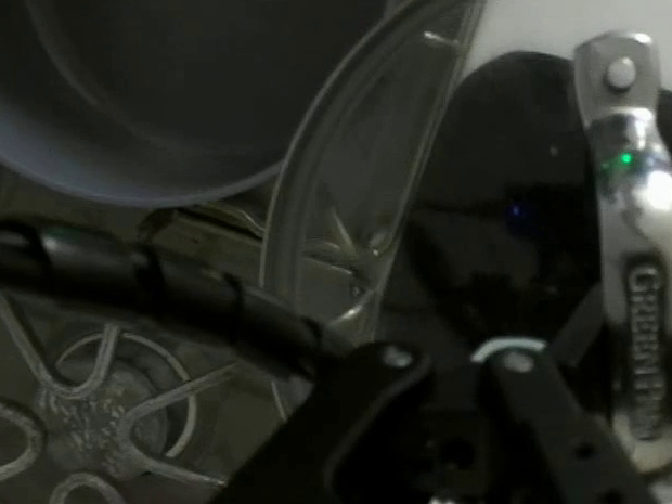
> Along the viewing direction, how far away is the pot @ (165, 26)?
~36.2 cm
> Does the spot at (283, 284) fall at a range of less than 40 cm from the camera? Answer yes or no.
yes
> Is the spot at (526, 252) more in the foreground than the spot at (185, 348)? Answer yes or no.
yes
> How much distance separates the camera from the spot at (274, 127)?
~36.0 cm
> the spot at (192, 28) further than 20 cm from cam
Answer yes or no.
yes
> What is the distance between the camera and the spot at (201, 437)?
~42.9 cm
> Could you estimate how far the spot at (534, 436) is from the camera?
~10.0 cm
